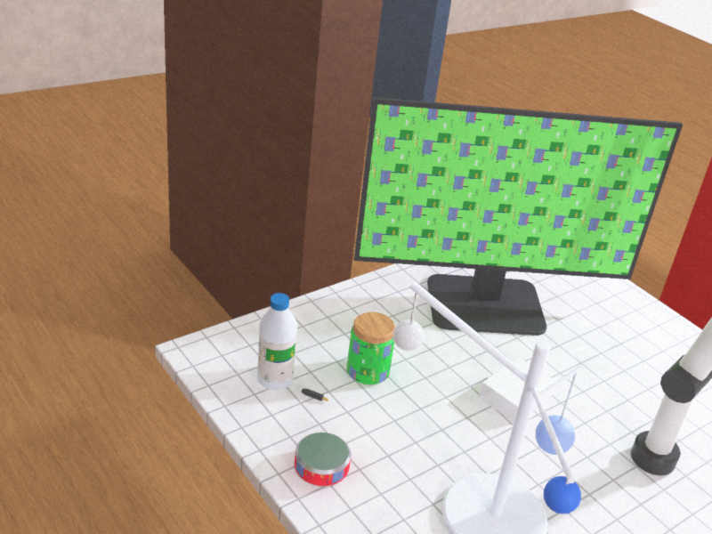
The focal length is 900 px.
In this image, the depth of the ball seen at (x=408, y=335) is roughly 121 cm.
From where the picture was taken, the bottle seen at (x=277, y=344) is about 145 cm away.
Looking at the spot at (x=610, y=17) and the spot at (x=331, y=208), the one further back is the spot at (x=610, y=17).
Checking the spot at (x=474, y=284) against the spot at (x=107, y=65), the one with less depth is the spot at (x=474, y=284).
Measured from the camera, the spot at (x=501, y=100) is 474 cm away.
